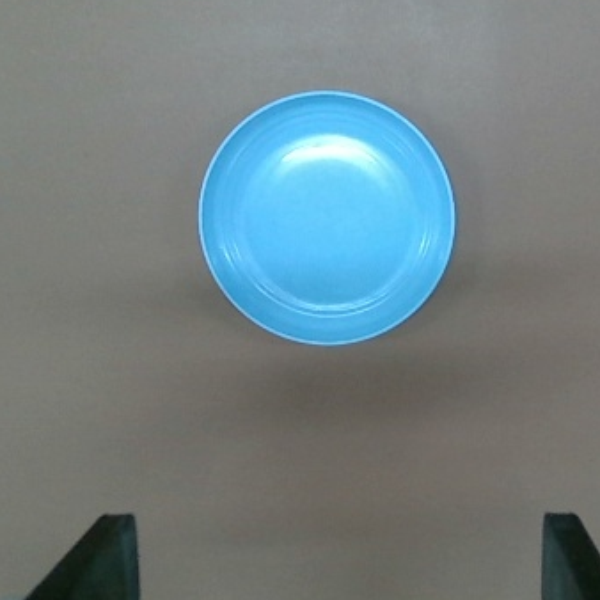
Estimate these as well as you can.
**Question:** Report the blue plate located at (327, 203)'s offset above or below the gripper's aim line in the tool frame. Answer in cm. Number only. Use signs: + is up.
**Answer:** 8.0

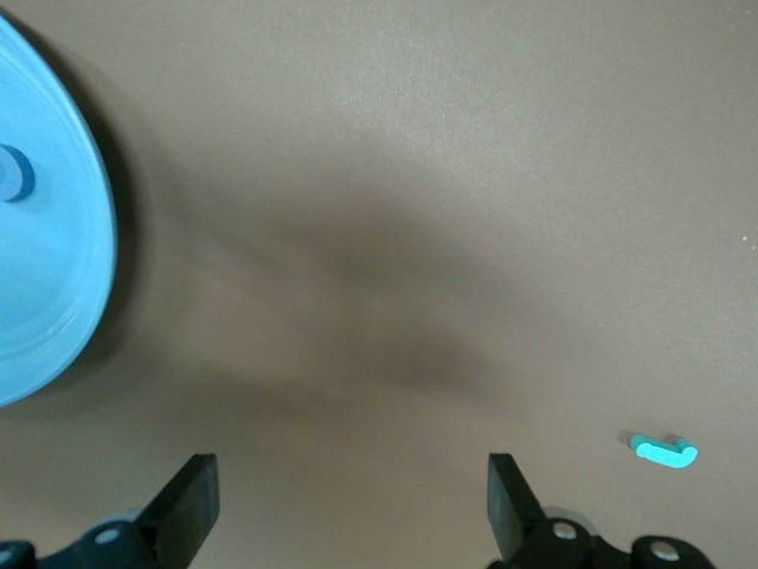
**Question:** Report the blue plate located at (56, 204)'s offset above or below the gripper's aim line in the tool frame. Answer in cm. Number only. Positive means up.
**Answer:** 9.7

